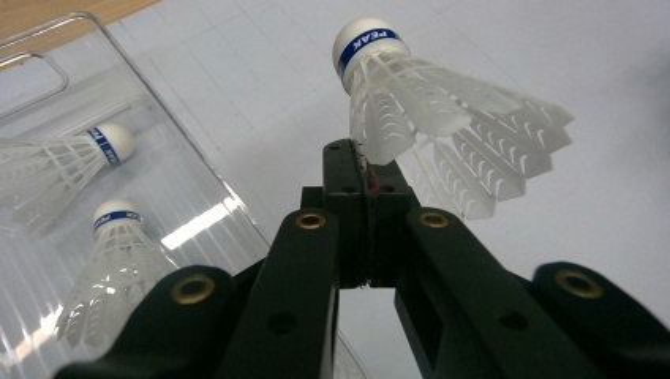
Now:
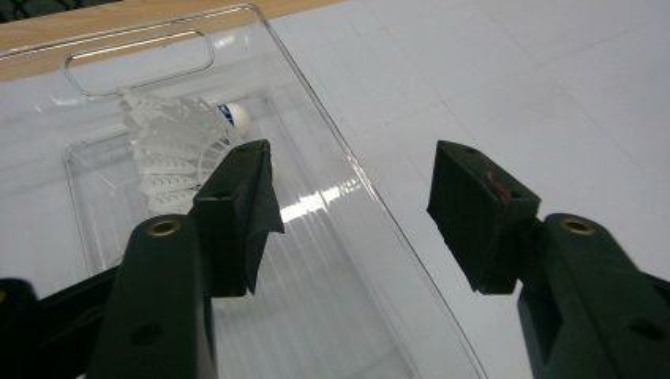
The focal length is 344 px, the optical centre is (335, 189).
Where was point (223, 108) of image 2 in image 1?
[94, 132]
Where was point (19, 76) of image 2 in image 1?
out of view
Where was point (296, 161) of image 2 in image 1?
[192, 169]
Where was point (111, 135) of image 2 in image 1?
out of view
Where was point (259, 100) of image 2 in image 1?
[143, 108]
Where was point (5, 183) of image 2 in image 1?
out of view
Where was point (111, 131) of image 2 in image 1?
out of view
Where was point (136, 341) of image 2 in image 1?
on the gripper
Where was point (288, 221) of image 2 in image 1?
[193, 236]
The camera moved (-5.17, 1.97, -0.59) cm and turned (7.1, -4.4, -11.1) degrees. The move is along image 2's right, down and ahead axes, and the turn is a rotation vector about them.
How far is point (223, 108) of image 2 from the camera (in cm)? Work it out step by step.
In image 1: (94, 132)
Lens distortion: small
Without the rotation = (94, 132) rotated by (-7.1, 4.4, 11.1) degrees = (146, 137)
Parallax in x = 146 − 223 = -77 px
Pixels from centre = 146 − 335 = -189 px
Depth = (focal length × move right − pixels from centre × move ahead) / parallax = (344 × (-5.17) − (-189) × (-0.59)) / (-77) = (-1778.48 − 111.51) / (-77) = -1889.99 / (-77) = 24.5 cm
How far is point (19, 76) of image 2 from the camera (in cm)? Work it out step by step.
In image 1: out of view, so can't triangulate
Depth by eye ≈ 27.2 cm
